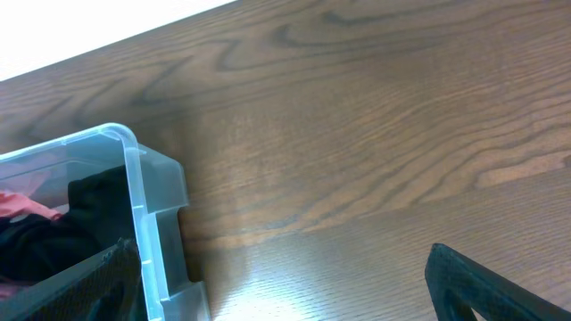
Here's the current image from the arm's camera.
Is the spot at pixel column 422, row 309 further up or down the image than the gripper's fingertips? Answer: The spot at pixel column 422, row 309 is further down in the image.
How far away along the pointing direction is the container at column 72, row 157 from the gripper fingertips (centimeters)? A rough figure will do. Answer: 22 centimeters forward.
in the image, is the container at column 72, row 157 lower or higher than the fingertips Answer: In the image, the container at column 72, row 157 appears higher than the fingertips.
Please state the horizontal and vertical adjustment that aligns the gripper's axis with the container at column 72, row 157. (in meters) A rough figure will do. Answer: The gripper should go 0.23 meters left and 0.06 meters down.
